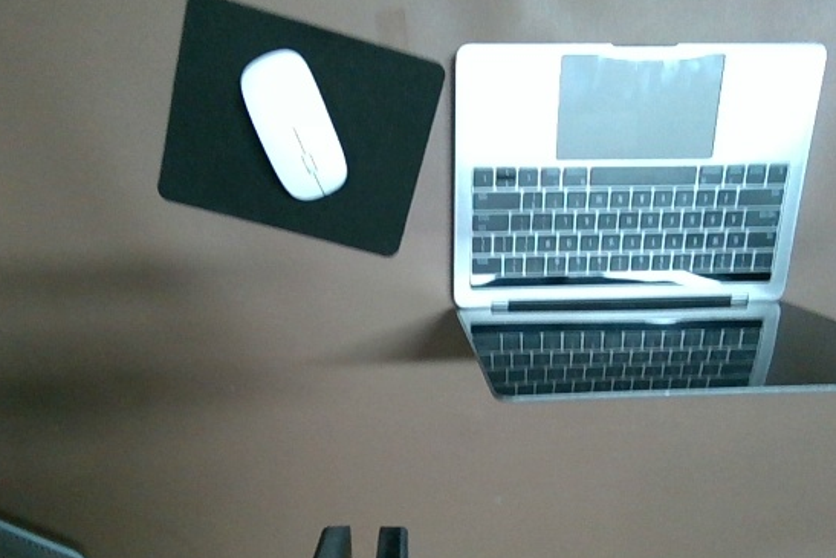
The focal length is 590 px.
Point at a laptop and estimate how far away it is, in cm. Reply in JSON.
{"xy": [628, 179], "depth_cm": 49.7}
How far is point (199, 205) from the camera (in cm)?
49.1
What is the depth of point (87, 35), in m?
0.451
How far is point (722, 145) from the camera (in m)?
0.492
